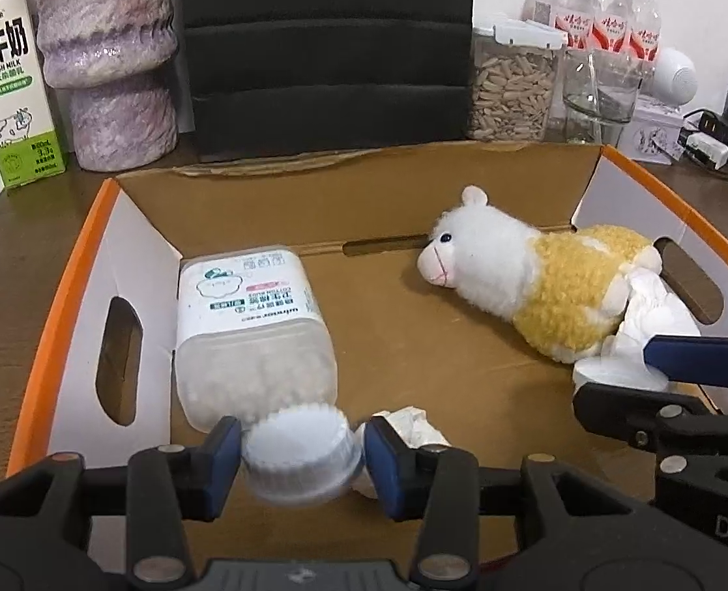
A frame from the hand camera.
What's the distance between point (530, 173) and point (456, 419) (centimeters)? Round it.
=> approx. 18 cm
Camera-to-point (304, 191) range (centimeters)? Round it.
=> approx. 28 cm
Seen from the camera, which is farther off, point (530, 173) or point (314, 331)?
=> point (530, 173)
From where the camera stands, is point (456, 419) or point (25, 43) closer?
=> point (456, 419)
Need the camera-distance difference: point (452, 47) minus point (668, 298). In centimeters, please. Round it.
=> approx. 18 cm
